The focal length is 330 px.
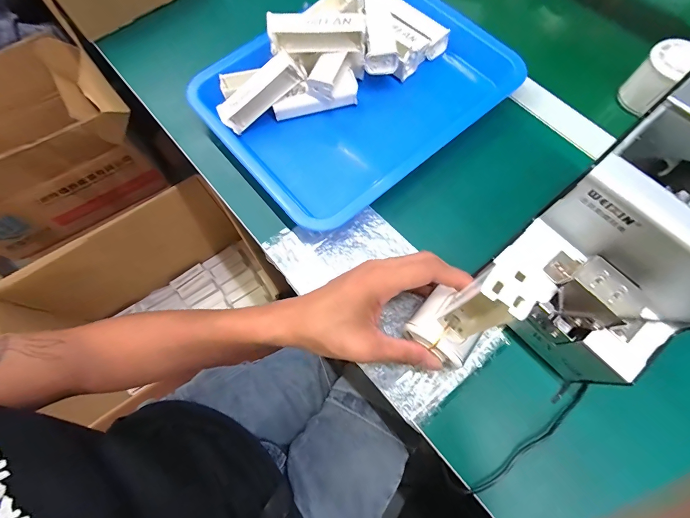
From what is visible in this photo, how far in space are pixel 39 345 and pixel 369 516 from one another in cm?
39.3

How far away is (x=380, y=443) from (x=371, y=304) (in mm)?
225

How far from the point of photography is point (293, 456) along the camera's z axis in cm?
43.2

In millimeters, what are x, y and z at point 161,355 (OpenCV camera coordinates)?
(-174, 92, 317)

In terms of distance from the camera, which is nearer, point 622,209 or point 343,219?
point 622,209

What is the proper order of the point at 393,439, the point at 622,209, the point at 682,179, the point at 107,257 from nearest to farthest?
the point at 622,209
the point at 682,179
the point at 393,439
the point at 107,257

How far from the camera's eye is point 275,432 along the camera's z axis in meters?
0.453

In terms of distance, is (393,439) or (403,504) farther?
(403,504)

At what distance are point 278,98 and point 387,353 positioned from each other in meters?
0.302

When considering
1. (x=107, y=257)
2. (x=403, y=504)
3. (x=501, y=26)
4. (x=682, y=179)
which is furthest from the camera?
(x=403, y=504)

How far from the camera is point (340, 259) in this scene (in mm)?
347

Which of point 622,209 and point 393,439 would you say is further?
point 393,439

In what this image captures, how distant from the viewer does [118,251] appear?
77.7 centimetres

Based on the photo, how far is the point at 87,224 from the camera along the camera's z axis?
798 millimetres

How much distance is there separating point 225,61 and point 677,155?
1.480 feet

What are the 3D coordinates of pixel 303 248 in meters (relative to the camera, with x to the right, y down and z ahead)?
(-0.044, -0.011, 0.350)

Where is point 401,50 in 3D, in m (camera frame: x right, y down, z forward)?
(0.066, -0.242, 0.390)

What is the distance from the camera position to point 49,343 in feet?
0.999

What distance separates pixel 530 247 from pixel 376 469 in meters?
0.309

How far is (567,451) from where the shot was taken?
28.3 cm

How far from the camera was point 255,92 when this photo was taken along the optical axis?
36.6 cm

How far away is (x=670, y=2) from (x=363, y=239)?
39.02 inches

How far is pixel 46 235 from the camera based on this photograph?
2.510ft
